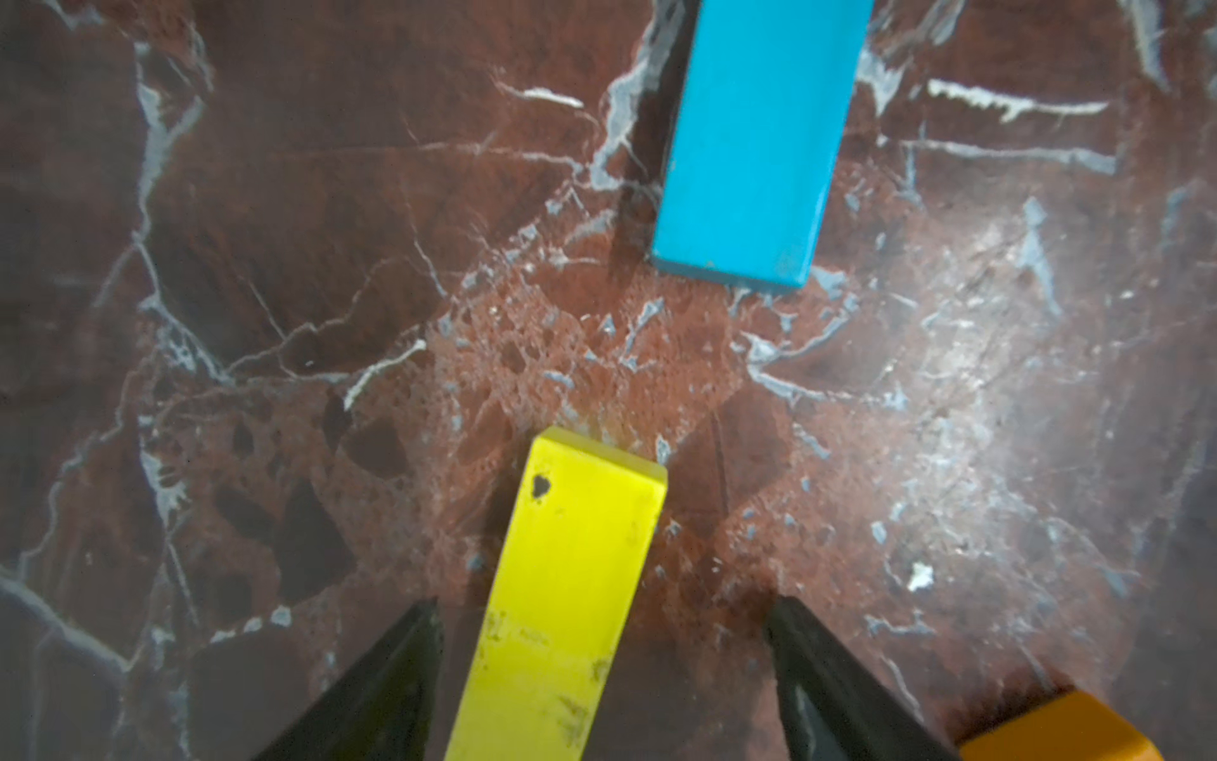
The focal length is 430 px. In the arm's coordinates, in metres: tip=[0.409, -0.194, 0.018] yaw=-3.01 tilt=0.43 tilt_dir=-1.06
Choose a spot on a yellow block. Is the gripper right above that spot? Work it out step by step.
Yellow block: at (559, 592)
Going straight down, the gripper lands at: (606, 619)
Offset right in the image ≈ -0.009 m
Offset up in the image ≈ 0.008 m
Image right, in the arm's axes = (cos(yaw), sin(yaw)) = (cos(-3.01), sin(-3.01)) = (-0.991, -0.131)
Image up, in the arm's axes = (-sin(yaw), cos(yaw)) = (0.131, -0.991)
Move = offset right × image right + offset up × image up = -0.009 × (-0.991, -0.131) + 0.008 × (0.131, -0.991) = (0.010, -0.007) m
New position = tip + move = (0.409, -0.194) + (0.010, -0.007) = (0.419, -0.201) m
Distance to move = √(0.010² + (-0.007)²) = 0.012 m
Lined up (within 0.02 m)? 0.012 < 0.02, so yes
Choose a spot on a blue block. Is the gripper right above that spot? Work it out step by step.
Blue block: at (758, 132)
Going straight down, the gripper lands at: (606, 619)
Offset right in the image ≈ 0.029 m
Offset up in the image ≈ 0.093 m
Image right, in the arm's axes = (cos(yaw), sin(yaw)) = (cos(-3.01), sin(-3.01)) = (-0.991, -0.131)
Image up, in the arm's axes = (-sin(yaw), cos(yaw)) = (0.131, -0.991)
Move = offset right × image right + offset up × image up = 0.029 × (-0.991, -0.131) + 0.093 × (0.131, -0.991) = (-0.017, -0.096) m
New position = tip + move = (0.409, -0.194) + (-0.017, -0.096) = (0.392, -0.290) m
Distance to move = √((-0.017)² + (-0.096)²) = 0.097 m
Lined up (within 0.02 m)? 0.097 ≥ 0.02, so no
